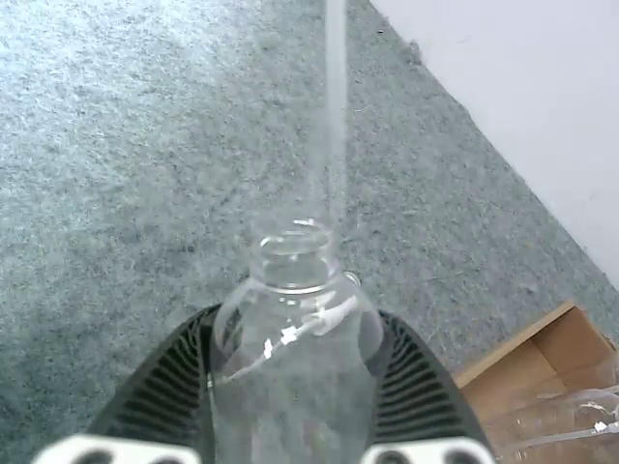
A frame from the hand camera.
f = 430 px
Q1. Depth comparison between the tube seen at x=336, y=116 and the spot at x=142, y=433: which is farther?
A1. the tube seen at x=336, y=116

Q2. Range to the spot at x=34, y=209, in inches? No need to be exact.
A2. 10 in

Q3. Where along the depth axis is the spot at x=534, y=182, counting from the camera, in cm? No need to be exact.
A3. 48 cm

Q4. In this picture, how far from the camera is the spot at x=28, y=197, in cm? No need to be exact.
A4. 27 cm

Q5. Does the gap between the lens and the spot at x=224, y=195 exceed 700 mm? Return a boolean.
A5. false

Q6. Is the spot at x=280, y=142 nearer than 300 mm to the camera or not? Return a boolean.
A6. false

